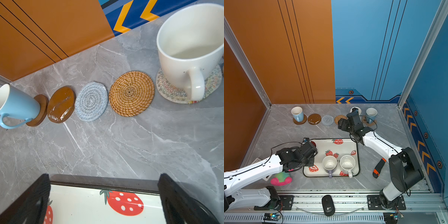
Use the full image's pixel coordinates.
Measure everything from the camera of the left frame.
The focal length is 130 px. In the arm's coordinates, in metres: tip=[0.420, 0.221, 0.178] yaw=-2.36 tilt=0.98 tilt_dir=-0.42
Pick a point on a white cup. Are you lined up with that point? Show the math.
White cup: pixel (192, 46)
Going straight down, the gripper lands at: (147, 173)
Gap right in the image ≈ 0.108 m
Gap up in the image ≈ 0.176 m
Image right, in the arm's axes = (cos(yaw), sin(yaw)) = (cos(-2.36), sin(-2.36)) = (-0.710, -0.704)
Image up, in the arm's axes = (-sin(yaw), cos(yaw)) = (0.704, -0.710)
Move = gap right × image right + gap up × image up = 0.108 × (-0.710, -0.704) + 0.176 × (0.704, -0.710) = (0.047, -0.201) m
New position = tip + move = (0.420, 0.221) + (0.047, -0.201) = (0.467, 0.020) m
Distance to move = √(0.047² + (-0.201)²) = 0.206 m
Lined up (within 0.02 m)? 0.206 ≥ 0.02, so no
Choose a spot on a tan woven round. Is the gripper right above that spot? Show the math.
Tan woven round: pixel (131, 93)
Going straight down, the gripper lands at: (147, 173)
Gap right in the image ≈ -0.014 m
Gap up in the image ≈ 0.153 m
Image right, in the arm's axes = (cos(yaw), sin(yaw)) = (cos(-2.36), sin(-2.36)) = (-0.710, -0.704)
Image up, in the arm's axes = (-sin(yaw), cos(yaw)) = (0.704, -0.710)
Move = gap right × image right + gap up × image up = -0.014 × (-0.710, -0.704) + 0.153 × (0.704, -0.710) = (0.118, -0.099) m
New position = tip + move = (0.420, 0.221) + (0.118, -0.099) = (0.538, 0.122) m
Distance to move = √(0.118² + (-0.099)²) = 0.154 m
Lined up (within 0.02 m)? 0.154 ≥ 0.02, so no
